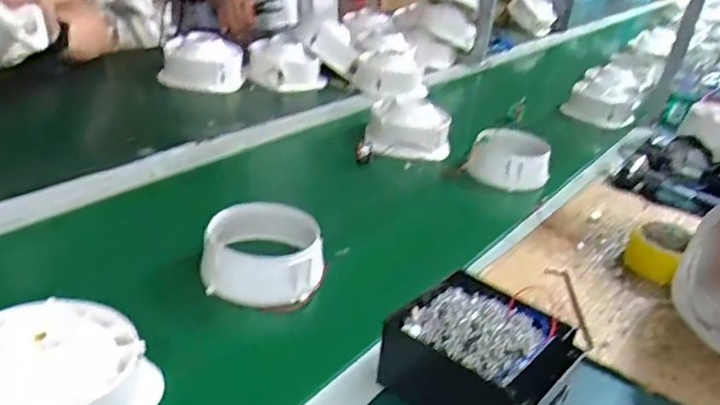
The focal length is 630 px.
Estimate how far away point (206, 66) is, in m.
1.075
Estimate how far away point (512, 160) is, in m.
0.953
